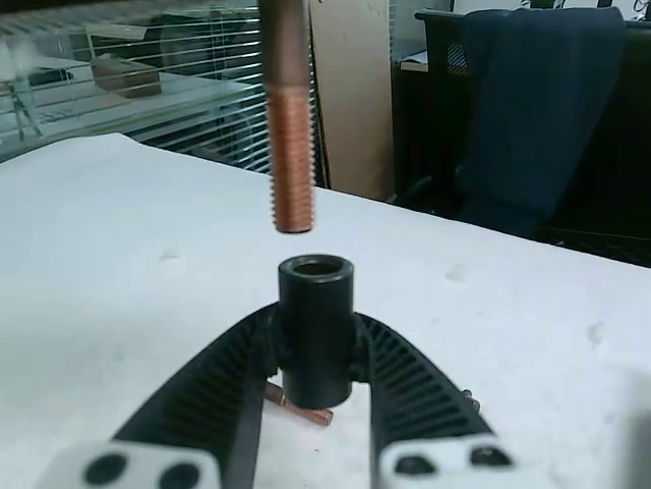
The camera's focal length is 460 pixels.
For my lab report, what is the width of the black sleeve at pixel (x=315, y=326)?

0.020 m or so.

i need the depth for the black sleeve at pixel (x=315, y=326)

About 0.118 m from the camera.

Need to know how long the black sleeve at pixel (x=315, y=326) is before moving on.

Probably 0.042 m.

